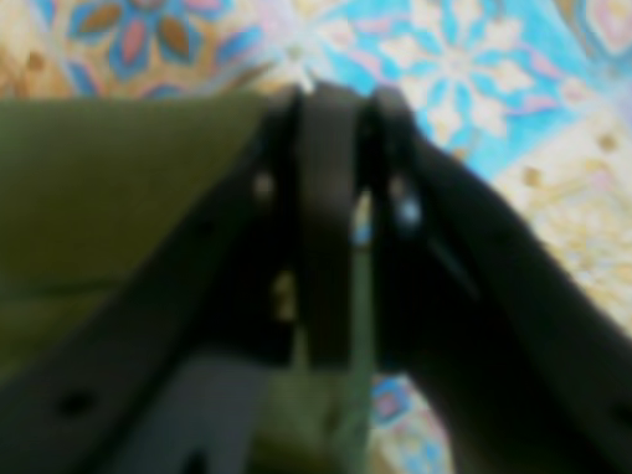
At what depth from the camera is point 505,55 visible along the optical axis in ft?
0.825

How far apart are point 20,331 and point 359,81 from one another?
0.466 ft

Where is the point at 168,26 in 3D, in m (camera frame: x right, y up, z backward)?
(-0.056, 0.080, -0.253)

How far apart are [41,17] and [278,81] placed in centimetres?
9.2

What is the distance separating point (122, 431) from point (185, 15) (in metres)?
0.221

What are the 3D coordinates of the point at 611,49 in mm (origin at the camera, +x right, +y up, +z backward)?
(115, 73, -252)

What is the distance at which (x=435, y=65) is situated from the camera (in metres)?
0.251

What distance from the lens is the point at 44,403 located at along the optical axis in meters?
0.062

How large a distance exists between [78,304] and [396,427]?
0.113m

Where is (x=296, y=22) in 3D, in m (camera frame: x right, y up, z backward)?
(-0.007, 0.082, -0.253)

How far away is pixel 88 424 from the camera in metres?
0.059

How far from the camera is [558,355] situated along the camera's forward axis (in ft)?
0.210

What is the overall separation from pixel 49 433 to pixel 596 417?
4.5 centimetres

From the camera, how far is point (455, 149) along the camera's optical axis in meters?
0.250

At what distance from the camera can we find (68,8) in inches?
9.97

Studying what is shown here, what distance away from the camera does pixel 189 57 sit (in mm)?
252

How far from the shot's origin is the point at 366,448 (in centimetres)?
24.1
